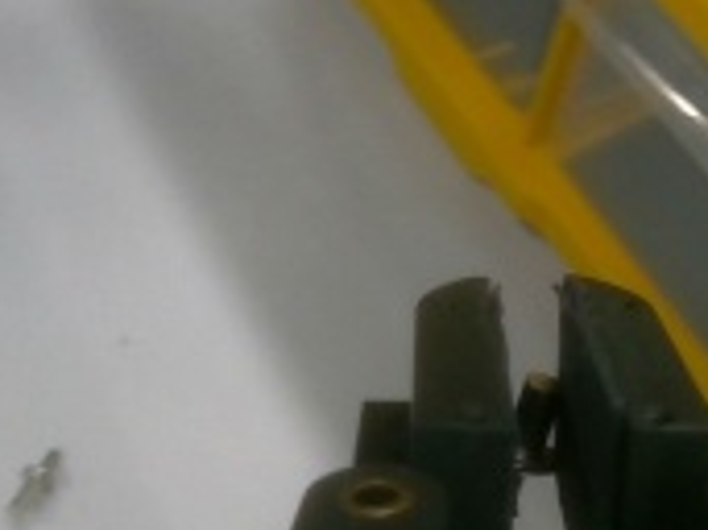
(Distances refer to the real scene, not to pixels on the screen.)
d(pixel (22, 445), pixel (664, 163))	19.0 cm
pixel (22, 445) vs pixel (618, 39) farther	pixel (22, 445)
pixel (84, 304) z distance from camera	27.5 cm
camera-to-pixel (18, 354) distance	26.6 cm
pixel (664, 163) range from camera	23.8 cm
